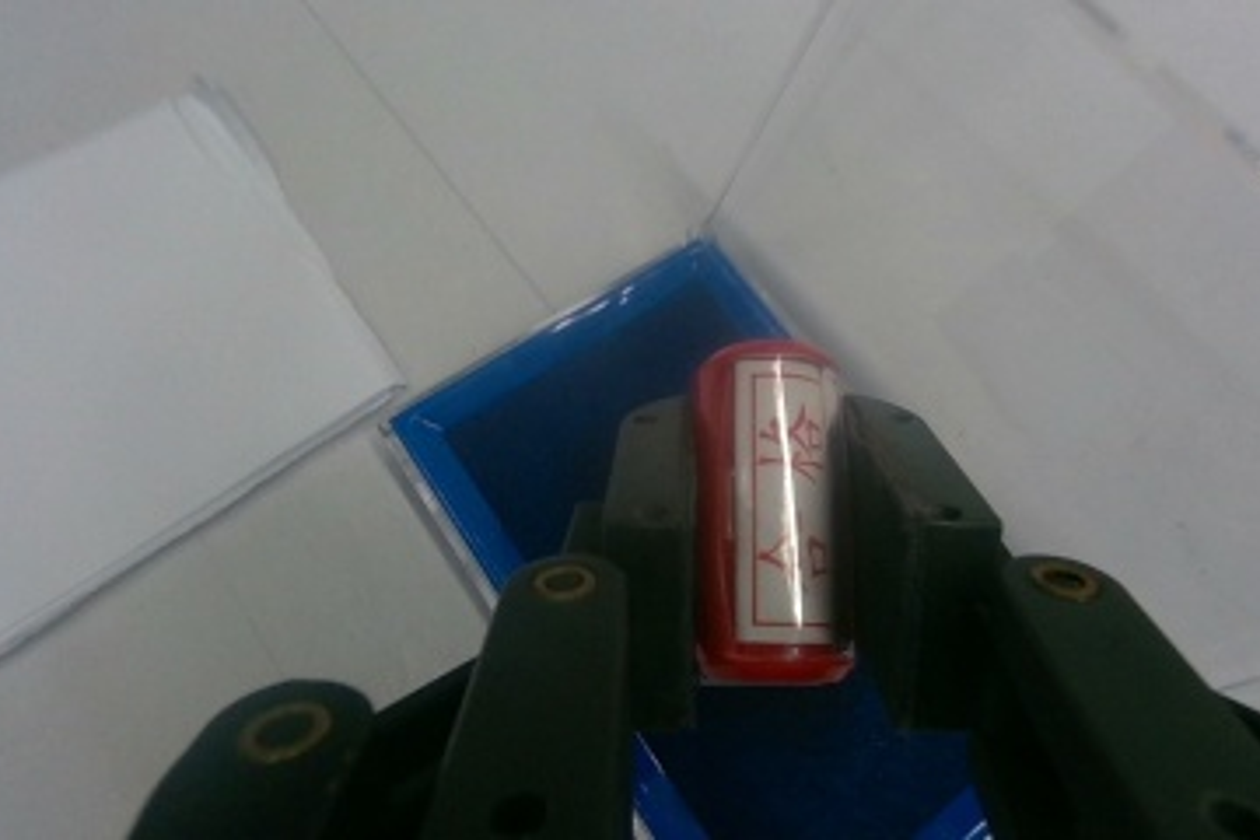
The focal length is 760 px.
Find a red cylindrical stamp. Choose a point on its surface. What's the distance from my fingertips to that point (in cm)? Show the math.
Where the fingertips would meet: pixel (758, 463), depth: about 11.2 cm
Red cylindrical stamp: pixel (764, 393), depth: about 9.7 cm
Forward = object depth - fingertip depth = 9.7 - 11.2 = -1.5 cm
Right of the fingertips: about 0.0 cm
Down from the fingertips: about -1.0 cm
Distance = sqrt(forward^2 + right^2 + down^2) = sqrt((-1.5)^2 + 0.0^2 + (-1.0)^2) = 1.8 cm
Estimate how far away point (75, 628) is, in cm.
15.1
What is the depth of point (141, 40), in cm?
20.7
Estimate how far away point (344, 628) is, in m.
0.156
